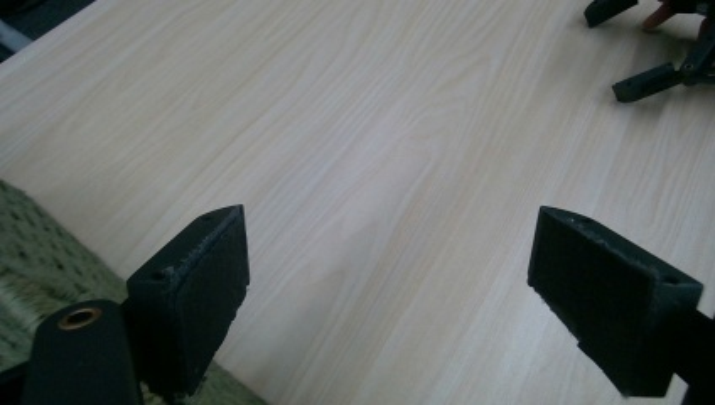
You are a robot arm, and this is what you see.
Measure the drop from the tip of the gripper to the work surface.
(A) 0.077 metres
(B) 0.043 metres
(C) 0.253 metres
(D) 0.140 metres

D

